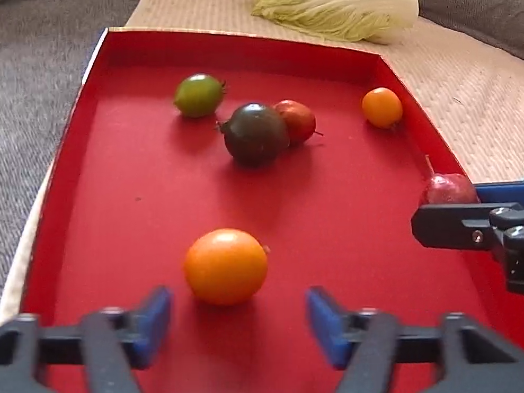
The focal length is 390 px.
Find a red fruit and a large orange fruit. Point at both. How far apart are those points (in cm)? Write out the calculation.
Red fruit: pixel (297, 120), depth ≈ 24.7 cm
Large orange fruit: pixel (225, 266), depth ≈ 16.0 cm
Gap in the image plane ≈ 8.9 cm
Depth gap = 24.7 - 16.0 = 8.7 cm
Distance = sqrt(gap in the image plane^2 + depth gap^2) = sqrt(8.9^2 + 8.7^2) = 12.4 cm
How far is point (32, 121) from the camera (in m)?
0.250
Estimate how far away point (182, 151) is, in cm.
24.4
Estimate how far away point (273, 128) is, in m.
0.229
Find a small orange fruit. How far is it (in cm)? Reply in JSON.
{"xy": [382, 107], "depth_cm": 28.2}
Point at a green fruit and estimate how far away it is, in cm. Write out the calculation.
Location: (199, 95)
Opposite edges: (187, 118), (209, 75)
Apparent span = sqrt((209 - 187)^2 + (118 - 75)^2) = 48 px
Physical span ≈ 3.3 cm
Distance from the camera = focal length * physical span / apparent span = 390 * 3.3 / 48 = 26.8 cm
